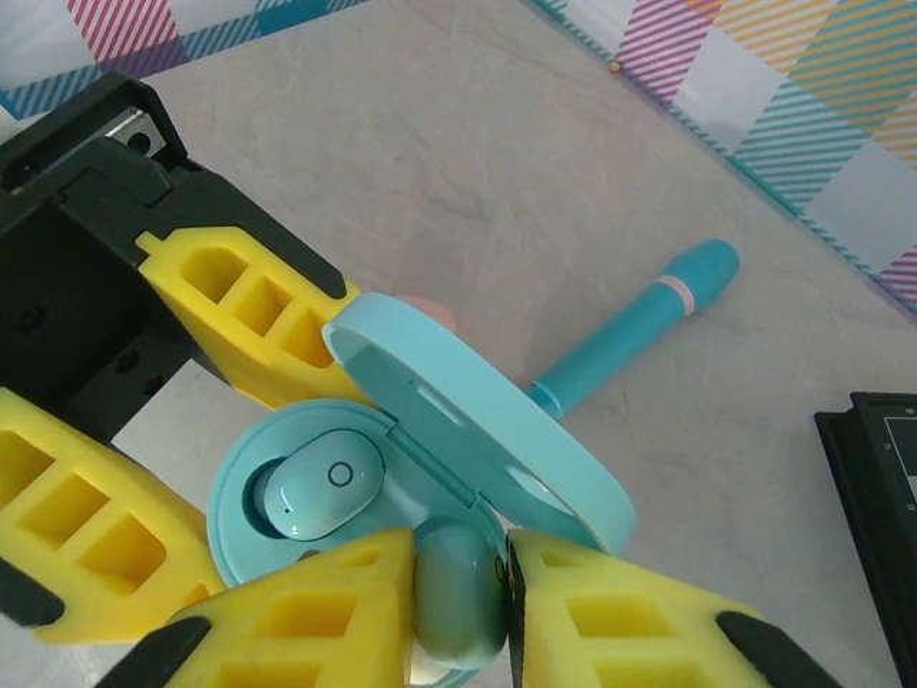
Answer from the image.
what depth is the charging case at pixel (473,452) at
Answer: Roughly 10.1 centimetres.
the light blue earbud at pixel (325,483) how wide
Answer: Roughly 2.1 centimetres.
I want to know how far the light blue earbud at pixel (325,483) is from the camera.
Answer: Roughly 9.2 centimetres.
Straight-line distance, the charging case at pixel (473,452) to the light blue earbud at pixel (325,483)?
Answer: Roughly 2.6 centimetres.
